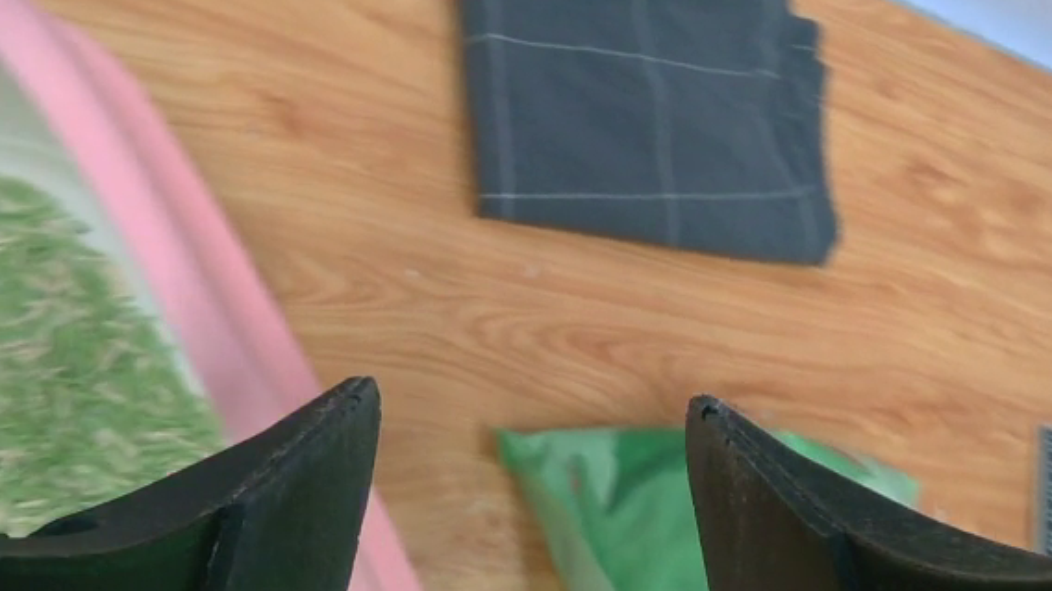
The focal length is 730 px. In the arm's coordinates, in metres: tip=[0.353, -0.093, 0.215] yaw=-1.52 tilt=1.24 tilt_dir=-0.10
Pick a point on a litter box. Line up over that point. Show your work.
Litter box: at (162, 239)
Where the gripper would land: (356, 487)
Offset right in the picture ≈ -0.081 m
Offset up in the picture ≈ 0.047 m
Picture right, in the arm's axes = (cos(yaw), sin(yaw)) = (cos(-1.52), sin(-1.52)) = (0.051, -0.999)
Picture up, in the arm's axes = (-sin(yaw), cos(yaw)) = (0.999, 0.051)
Move = offset right · picture right + offset up · picture up = -0.081 · (0.051, -0.999) + 0.047 · (0.999, 0.051) = (0.043, 0.083) m
New position = tip + move = (0.353, -0.093) + (0.043, 0.083) = (0.396, -0.010) m
Distance to move = √(0.043² + 0.083²) = 0.093 m
Lined up before moving (within 0.02 m)? 0.093 ≥ 0.02, so no
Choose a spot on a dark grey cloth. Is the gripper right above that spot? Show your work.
Dark grey cloth: at (647, 86)
Where the gripper would land: (356, 487)
Offset right in the picture ≈ 0.136 m
Offset up in the picture ≈ 0.231 m
Picture right, in the arm's axes = (cos(yaw), sin(yaw)) = (cos(-1.52), sin(-1.52)) = (0.051, -0.999)
Picture up, in the arm's axes = (-sin(yaw), cos(yaw)) = (0.999, 0.051)
Move = offset right · picture right + offset up · picture up = 0.136 · (0.051, -0.999) + 0.231 · (0.999, 0.051) = (0.238, -0.124) m
New position = tip + move = (0.353, -0.093) + (0.238, -0.124) = (0.591, -0.217) m
Distance to move = √(0.238² + (-0.124)²) = 0.268 m
Lined up (within 0.02 m)? 0.268 ≥ 0.02, so no
